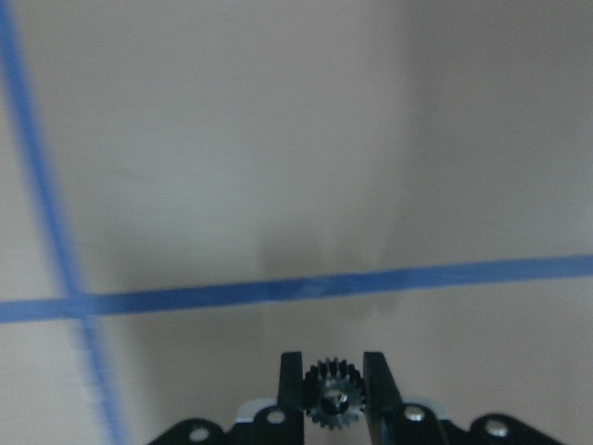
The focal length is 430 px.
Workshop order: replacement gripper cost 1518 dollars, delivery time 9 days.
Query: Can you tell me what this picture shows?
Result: A black gripper holds a small dark gear above a pale surface marked with crossing blue lines.
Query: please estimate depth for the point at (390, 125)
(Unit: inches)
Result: 6.9
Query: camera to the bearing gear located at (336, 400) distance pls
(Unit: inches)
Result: 5.7
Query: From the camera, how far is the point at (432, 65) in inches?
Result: 6.7
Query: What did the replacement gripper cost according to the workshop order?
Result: The replacement gripper cost 1518 dollars.
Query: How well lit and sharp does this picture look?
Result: Rather dim, with a blurry background
